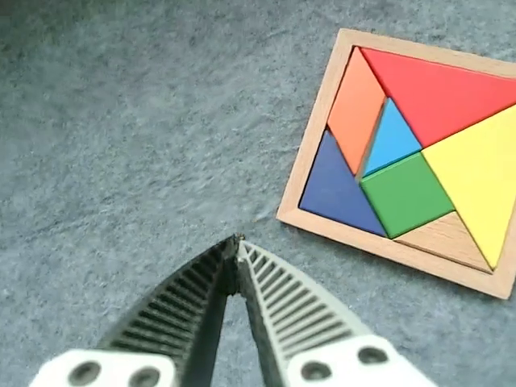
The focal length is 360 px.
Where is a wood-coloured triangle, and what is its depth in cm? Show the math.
Position in the image: (442, 239)
Opposite edges: (442, 256), (457, 214)
Size in pixels = sqrt((457 - 442)**2 + (256 - 214)**2) = 45 px
Real size ~ 2.3 cm
Distance from the camera = focal length * real size / size in pixels = 360 * 2.3 / 45 = 18.4 cm
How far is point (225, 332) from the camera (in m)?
0.209
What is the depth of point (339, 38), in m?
0.214
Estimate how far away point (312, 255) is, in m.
0.206
